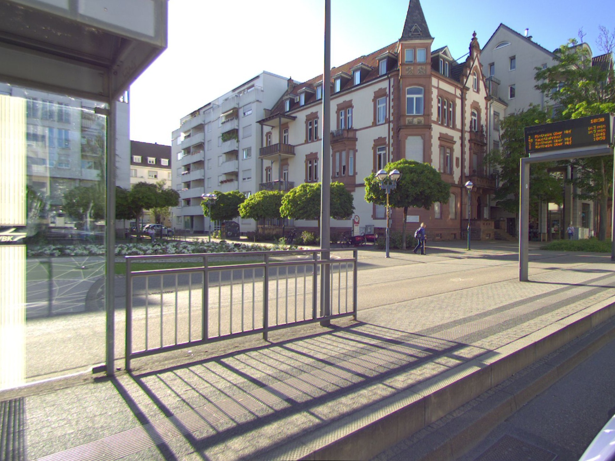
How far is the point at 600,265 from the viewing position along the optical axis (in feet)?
38.5

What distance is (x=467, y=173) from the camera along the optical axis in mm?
33882

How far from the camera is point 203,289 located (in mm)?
9051

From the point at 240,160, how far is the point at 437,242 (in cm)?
3189

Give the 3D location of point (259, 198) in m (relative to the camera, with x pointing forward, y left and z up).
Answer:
(33.96, 4.21, 2.71)

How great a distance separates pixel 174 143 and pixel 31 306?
67.9 metres

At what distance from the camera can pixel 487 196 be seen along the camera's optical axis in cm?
3648

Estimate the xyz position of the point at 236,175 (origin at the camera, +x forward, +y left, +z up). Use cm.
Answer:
(5549, 1021, 761)

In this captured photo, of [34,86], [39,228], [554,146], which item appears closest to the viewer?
[34,86]

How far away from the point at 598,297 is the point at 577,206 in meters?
36.8

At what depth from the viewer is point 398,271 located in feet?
37.7

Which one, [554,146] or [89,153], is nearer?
[554,146]

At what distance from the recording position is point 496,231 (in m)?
33.8

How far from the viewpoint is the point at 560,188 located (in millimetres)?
29985

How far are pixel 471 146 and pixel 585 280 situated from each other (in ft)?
94.5

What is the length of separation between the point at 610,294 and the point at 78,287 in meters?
10.8

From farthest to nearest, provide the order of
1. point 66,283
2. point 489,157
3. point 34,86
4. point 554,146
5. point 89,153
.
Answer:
point 89,153
point 489,157
point 66,283
point 554,146
point 34,86

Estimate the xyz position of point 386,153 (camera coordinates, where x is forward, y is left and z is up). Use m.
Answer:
(31.66, -6.63, 6.22)

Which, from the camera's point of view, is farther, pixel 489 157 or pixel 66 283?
pixel 489 157

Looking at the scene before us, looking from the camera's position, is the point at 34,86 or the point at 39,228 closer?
the point at 34,86

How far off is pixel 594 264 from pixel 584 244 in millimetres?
11267

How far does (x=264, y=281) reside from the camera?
407 inches

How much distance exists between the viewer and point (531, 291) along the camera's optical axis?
684 centimetres
